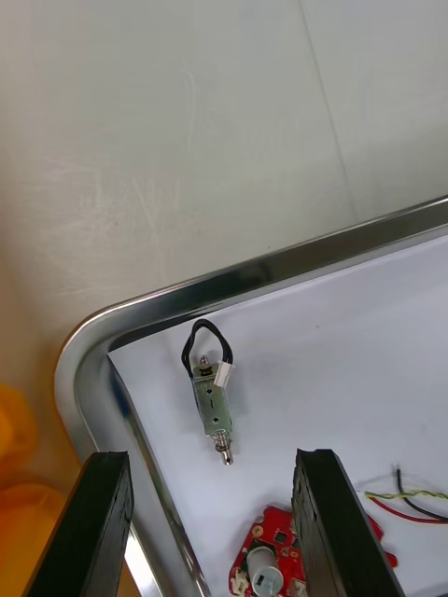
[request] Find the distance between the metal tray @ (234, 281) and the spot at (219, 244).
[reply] 0.035m
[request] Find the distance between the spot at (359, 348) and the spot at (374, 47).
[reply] 0.143m
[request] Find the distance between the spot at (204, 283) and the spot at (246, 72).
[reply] 0.099m
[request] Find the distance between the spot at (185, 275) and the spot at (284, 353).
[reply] 0.064m
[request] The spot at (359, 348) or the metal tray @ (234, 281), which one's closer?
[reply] the metal tray @ (234, 281)
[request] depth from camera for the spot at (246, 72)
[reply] 0.165m
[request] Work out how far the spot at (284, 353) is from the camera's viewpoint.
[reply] 0.187m
